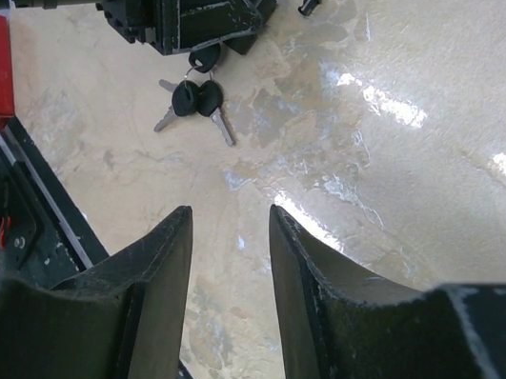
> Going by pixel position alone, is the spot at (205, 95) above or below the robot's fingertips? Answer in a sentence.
The spot at (205, 95) appears above the robot's fingertips in the image.
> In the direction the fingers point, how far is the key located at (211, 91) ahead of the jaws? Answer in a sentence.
Projected onto the approach axis, the distance from the fingertips to the key located at (211, 91) comes to 15.7 cm.
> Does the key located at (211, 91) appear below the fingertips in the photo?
No.
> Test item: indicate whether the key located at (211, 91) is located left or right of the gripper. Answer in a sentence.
For alignment with the key located at (211, 91), the direction of travel is left.
